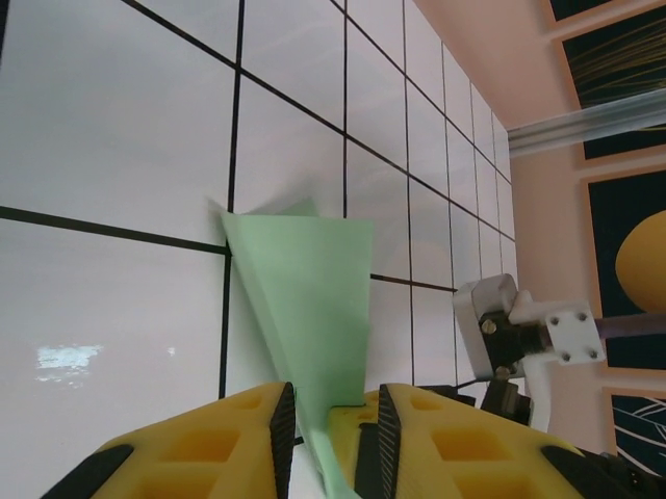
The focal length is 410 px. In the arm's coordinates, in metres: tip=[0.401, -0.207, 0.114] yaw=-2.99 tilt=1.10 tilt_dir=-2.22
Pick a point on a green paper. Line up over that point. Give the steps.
Green paper: at (304, 265)
Where the gripper would land: (110, 377)
Offset right in the picture ≈ 0.086 m
Offset up in the picture ≈ 0.053 m
Picture right, in the arm's axes = (cos(yaw), sin(yaw)) = (cos(-2.99), sin(-2.99)) = (-0.989, -0.151)
Picture up, in the arm's axes = (-sin(yaw), cos(yaw)) = (0.151, -0.989)
Move = offset right × picture right + offset up × picture up = 0.086 × (-0.989, -0.151) + 0.053 × (0.151, -0.989) = (-0.077, -0.065) m
New position = tip + move = (0.401, -0.207) + (-0.077, -0.065) = (0.324, -0.272) m
Distance to move = √((-0.077)² + (-0.065)²) = 0.101 m
Lined up to begin with (within 0.02 m)? 0.101 ≥ 0.02, so no
